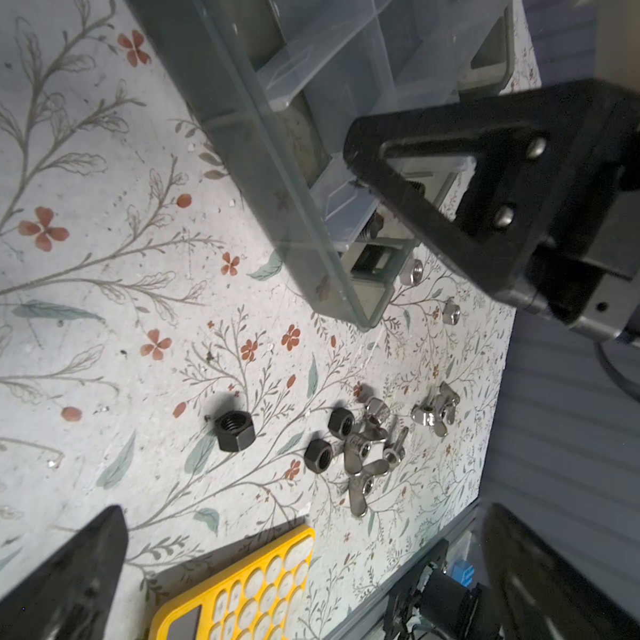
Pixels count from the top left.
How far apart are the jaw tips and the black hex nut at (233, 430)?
From the fingertips, the distance to the black hex nut at (233, 430) comes to 0.107 m.
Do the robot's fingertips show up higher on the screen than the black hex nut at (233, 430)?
No.
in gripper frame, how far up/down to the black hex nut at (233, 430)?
For the arm to point straight at the black hex nut at (233, 430), its up/down shift in the gripper's own frame is 0.049 m down.
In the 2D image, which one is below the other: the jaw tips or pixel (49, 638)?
Pixel (49, 638) appears below the jaw tips in the 2D image.
